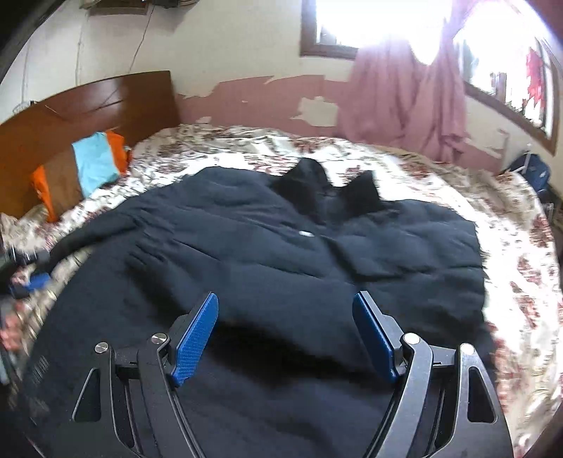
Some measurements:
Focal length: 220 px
how far apart the spot at 235,401 and the spot at 252,231
I need it in mm. 191 mm
Tell me how far it is between the spot at 322,326 and the spot at 301,415. I need it in mm. 79 mm
The spot at 431,80 is how far from the spot at 99,187, in mm? 1540 mm
Tell me how far into the scene the spot at 252,231 sits, measured from the camera. I need it in mm. 265 mm
Figure out whether the spot at 99,187 or the spot at 176,217 is nearer the camera. the spot at 176,217
What depth would a depth sensor at the camera report for the spot at 431,80, in mm? 629 mm
Depth estimate for the spot at 322,326, please. I need it in mm. 166 mm
what depth is the spot at 301,415 at
I need it in mm. 129 mm
